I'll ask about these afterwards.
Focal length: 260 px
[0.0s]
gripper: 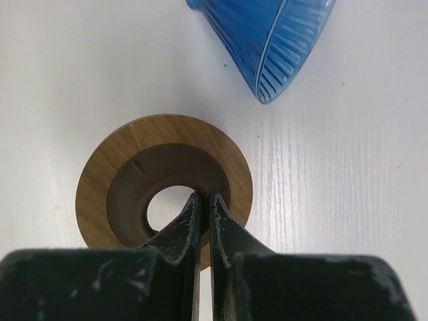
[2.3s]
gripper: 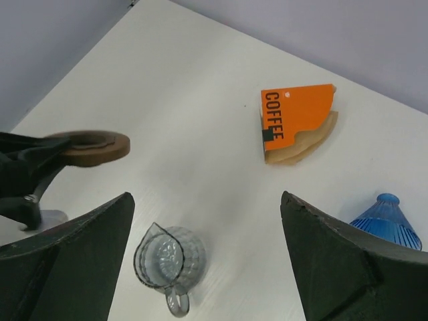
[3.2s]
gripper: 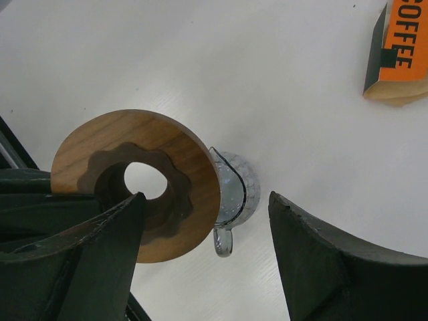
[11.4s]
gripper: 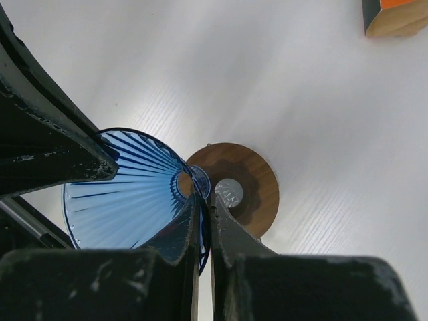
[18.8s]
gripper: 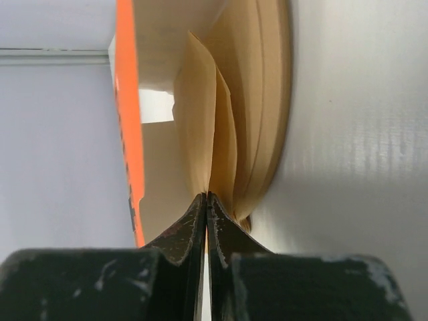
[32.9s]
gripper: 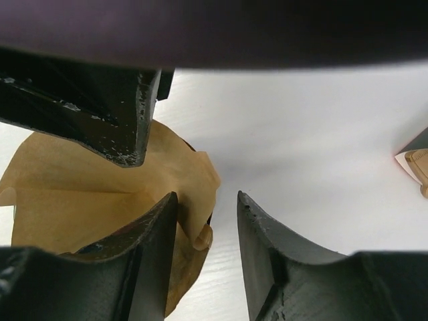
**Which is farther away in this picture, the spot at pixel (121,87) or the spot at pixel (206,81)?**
the spot at pixel (206,81)

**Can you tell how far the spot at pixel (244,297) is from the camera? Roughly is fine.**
280 millimeters

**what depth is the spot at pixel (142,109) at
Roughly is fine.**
81 millimeters

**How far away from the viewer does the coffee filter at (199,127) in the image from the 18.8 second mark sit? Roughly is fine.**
135 millimeters

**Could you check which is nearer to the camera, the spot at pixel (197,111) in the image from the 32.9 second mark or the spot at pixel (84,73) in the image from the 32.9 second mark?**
the spot at pixel (84,73) in the image from the 32.9 second mark

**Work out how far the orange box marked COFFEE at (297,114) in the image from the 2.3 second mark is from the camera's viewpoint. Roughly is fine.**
459 millimeters

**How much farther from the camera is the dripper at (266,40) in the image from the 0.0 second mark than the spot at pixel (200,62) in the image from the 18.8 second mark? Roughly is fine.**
58 millimeters

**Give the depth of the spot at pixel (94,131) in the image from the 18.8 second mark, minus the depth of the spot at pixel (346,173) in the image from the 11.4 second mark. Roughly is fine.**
373 millimeters

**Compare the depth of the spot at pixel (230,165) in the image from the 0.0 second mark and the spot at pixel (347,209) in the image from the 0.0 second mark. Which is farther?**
the spot at pixel (347,209) in the image from the 0.0 second mark

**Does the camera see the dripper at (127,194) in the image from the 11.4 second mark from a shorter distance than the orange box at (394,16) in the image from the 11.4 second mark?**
yes

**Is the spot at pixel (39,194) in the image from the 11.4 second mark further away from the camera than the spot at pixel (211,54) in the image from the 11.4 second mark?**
yes

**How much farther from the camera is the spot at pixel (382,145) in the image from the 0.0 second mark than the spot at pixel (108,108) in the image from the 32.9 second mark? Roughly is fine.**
119 millimeters

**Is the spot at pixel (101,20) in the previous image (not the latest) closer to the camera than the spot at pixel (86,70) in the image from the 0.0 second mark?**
no

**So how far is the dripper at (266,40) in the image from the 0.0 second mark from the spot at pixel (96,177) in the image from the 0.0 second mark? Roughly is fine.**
143 millimeters

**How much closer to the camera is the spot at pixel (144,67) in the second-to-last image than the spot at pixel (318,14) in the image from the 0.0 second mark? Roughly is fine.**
47 millimeters

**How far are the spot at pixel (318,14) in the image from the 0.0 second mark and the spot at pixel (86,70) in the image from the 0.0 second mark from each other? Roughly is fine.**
173 millimeters

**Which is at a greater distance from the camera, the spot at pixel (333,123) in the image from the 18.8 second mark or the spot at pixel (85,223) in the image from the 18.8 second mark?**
the spot at pixel (85,223) in the image from the 18.8 second mark

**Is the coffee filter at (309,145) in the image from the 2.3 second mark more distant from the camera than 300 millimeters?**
yes

